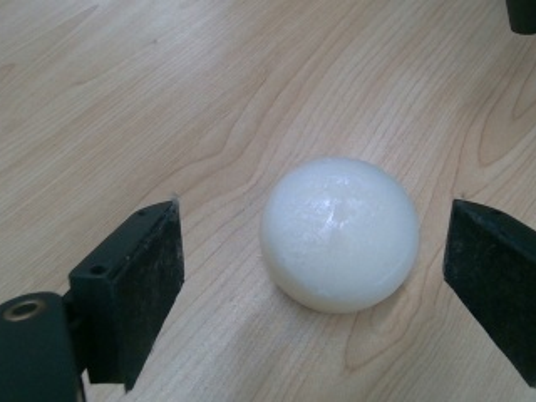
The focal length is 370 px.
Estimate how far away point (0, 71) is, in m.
0.239
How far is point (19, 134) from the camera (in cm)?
21.6
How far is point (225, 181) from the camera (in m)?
0.195
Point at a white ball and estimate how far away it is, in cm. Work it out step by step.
Pixel: (339, 238)
Opposite edges: (260, 235), (417, 235)
Span in pixels = 417 - 260 = 157 px
True span ~ 6.3 cm
Distance = focal length * true span / span in pixels = 370 * 6.3 / 157 = 14.8 cm
